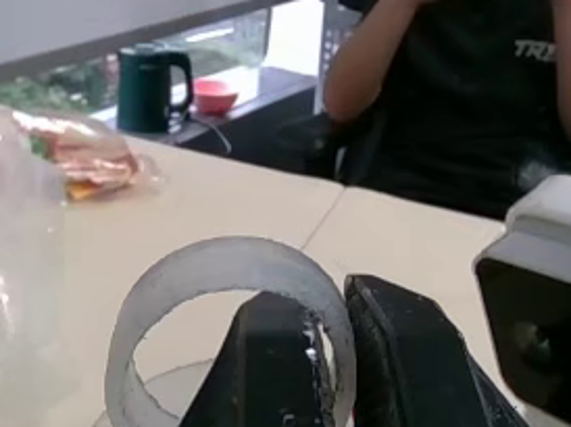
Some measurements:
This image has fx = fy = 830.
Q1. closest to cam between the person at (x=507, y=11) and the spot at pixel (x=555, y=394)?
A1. That's the spot at pixel (x=555, y=394).

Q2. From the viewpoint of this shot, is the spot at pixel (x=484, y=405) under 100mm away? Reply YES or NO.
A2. YES

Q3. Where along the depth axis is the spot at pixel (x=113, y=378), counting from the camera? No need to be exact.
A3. Depth: 104mm.

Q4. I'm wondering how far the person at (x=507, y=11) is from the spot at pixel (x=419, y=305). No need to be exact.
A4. That's roughly 1088mm.

